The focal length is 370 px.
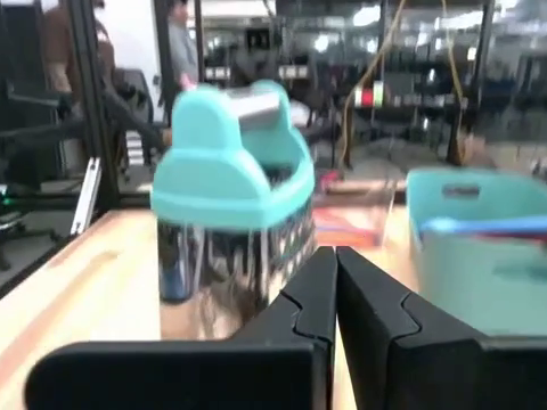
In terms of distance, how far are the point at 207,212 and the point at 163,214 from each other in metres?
0.025

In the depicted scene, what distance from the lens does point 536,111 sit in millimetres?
4343

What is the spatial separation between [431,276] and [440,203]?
22.6cm

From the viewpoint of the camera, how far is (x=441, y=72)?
4429 mm

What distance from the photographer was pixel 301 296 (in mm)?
73

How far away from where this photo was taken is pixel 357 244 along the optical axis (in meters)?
0.599

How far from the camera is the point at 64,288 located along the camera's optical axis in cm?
50.2

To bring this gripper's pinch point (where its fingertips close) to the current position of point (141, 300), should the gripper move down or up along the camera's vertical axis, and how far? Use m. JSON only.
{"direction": "down", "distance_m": 0.098}

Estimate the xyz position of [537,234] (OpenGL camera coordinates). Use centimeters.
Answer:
(28.2, -3.1, -36.9)

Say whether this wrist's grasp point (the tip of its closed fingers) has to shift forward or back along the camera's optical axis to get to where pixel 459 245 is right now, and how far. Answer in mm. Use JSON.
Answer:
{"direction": "forward", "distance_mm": 231}

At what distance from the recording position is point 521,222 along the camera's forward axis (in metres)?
0.400

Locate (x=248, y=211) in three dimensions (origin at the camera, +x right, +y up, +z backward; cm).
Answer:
(-1.1, -0.3, -17.8)

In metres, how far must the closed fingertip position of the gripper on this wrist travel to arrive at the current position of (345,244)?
0.504

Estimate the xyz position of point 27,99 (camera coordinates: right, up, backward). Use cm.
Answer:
(-48.5, 21.0, -77.5)

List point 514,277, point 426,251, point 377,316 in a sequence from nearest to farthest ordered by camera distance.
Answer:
point 377,316 < point 514,277 < point 426,251

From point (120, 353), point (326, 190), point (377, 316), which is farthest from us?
point (326, 190)

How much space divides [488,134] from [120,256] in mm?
5041

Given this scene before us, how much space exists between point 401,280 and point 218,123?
400 mm

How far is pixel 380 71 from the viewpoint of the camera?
4.559 meters

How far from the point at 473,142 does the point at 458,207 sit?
450.6cm

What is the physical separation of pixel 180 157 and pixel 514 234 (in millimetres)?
384

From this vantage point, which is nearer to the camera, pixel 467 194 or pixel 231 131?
pixel 231 131

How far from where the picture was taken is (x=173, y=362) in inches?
1.40

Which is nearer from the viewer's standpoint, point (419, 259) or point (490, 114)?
point (419, 259)

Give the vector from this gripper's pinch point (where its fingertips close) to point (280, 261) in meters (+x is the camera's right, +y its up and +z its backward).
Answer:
(-0.016, -0.014, -0.097)

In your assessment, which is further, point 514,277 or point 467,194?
point 467,194

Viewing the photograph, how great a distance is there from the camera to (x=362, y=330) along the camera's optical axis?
0.248 ft
